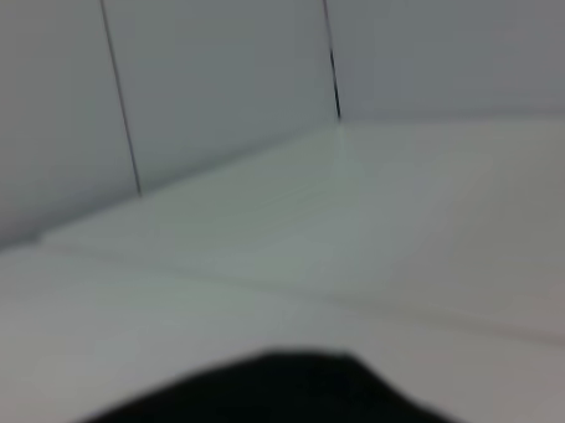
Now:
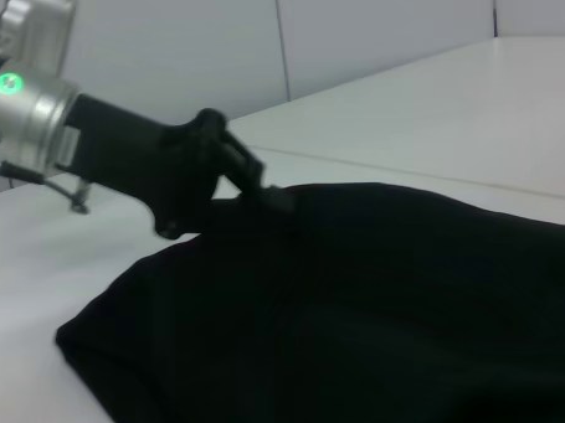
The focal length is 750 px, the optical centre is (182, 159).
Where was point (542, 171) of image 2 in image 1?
[380, 284]
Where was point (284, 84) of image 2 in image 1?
[133, 178]
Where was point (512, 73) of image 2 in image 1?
[353, 160]
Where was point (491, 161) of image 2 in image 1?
[331, 271]
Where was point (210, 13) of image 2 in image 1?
[48, 109]
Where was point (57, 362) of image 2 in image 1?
out of view
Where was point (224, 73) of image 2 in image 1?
[67, 171]
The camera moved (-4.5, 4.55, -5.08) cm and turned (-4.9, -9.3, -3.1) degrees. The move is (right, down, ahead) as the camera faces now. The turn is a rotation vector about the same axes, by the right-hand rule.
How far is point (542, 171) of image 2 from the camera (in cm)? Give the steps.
Match in image 1: (380, 284)
Lens distortion: small
Corrected for the turn = (380, 284) rotated by (4.9, 9.3, 3.1) degrees = (508, 238)
Parallax in y = 238 - 171 = 67 px
Pixels from centre = 238 - 159 = 79 px
Depth = (focal length · move down - pixels from centre · move ahead) / parallax = (750 · 4.55 - 79 · (-5.08)) / 67 = (3412.5 - (-401.32)) / 67 = 3813.82 / 67 = 56.9 cm
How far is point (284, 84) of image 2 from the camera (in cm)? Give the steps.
Match in image 1: (133, 178)
Lens distortion: small
Corrected for the turn = (133, 178) rotated by (4.9, 9.3, 3.1) degrees = (256, 114)
Parallax in y = 114 - 84 = 30 px
Pixels from centre = 114 - 159 = -45 px
Depth = (focal length · move down - pixels from centre · move ahead) / parallax = (750 · 4.55 - (-45) · (-5.08)) / 30 = (3412.5 - 228.6) / 30 = 3183.9 / 30 = 106.1 cm
